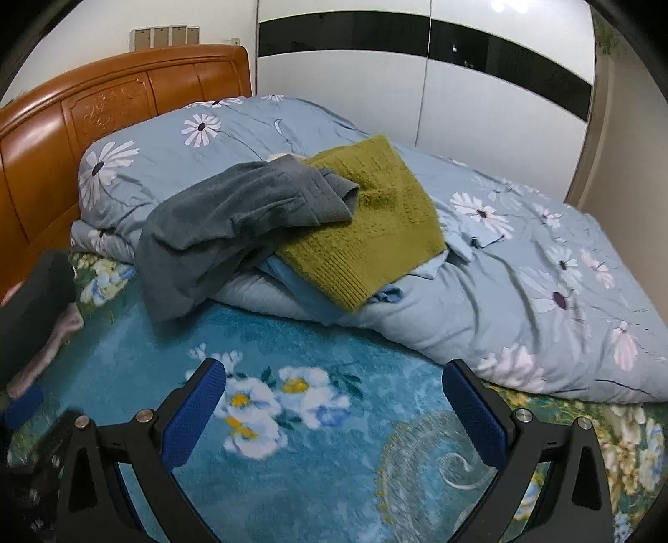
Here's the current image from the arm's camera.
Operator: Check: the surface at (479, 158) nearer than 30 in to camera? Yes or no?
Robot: no
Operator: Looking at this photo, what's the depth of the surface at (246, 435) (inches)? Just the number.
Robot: 10.0
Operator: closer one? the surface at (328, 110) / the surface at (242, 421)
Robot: surface at (242, 421)
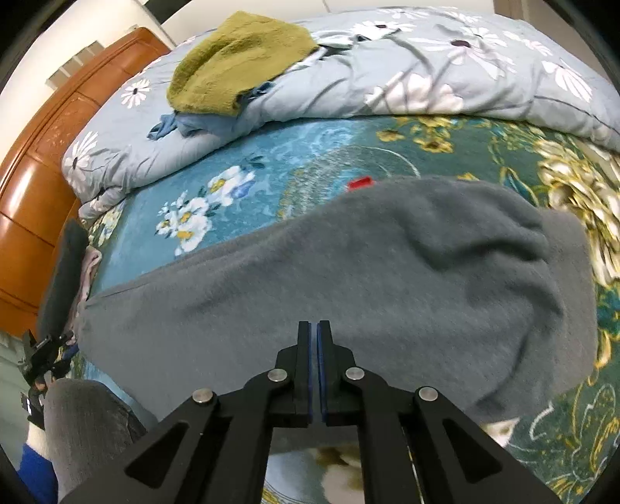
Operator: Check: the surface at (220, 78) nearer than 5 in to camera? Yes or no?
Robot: no
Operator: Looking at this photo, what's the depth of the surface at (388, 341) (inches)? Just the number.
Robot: 5.2
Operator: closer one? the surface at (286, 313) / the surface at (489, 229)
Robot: surface at (489, 229)
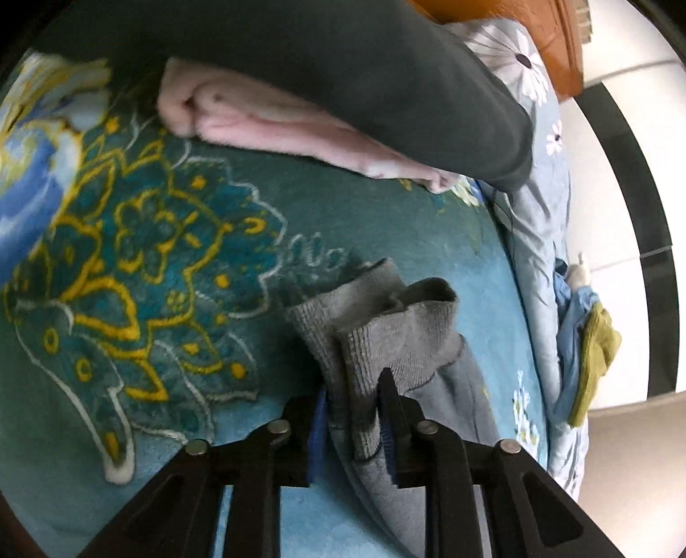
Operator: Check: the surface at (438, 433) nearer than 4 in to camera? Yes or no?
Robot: yes
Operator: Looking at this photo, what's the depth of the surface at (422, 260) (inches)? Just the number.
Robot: 9.0
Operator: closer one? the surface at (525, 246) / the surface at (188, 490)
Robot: surface at (188, 490)
